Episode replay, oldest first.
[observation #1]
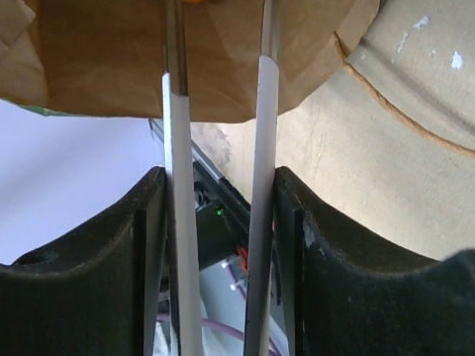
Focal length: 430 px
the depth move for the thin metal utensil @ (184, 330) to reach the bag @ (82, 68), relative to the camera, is farther
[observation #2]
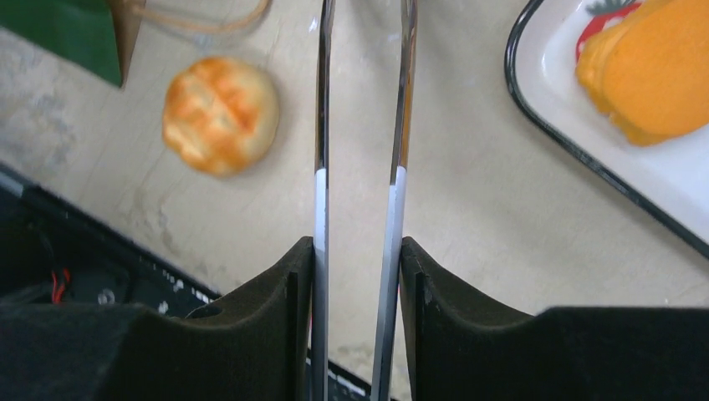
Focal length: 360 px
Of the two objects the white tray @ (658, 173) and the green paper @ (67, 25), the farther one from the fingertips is the green paper.
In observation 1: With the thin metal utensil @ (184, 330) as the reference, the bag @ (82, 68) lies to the left in the picture.
